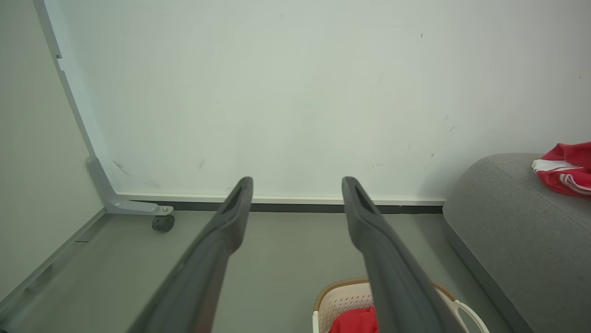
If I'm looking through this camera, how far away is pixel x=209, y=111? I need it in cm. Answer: 61.8 centimetres
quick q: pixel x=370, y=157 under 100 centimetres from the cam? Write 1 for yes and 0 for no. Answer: 1
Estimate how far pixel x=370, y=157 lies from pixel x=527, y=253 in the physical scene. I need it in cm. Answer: 43.5 centimetres
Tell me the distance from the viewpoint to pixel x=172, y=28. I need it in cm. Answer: 51.1 centimetres
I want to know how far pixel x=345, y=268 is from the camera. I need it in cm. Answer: 64.0 centimetres
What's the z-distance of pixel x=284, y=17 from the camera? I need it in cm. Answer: 51.7 centimetres
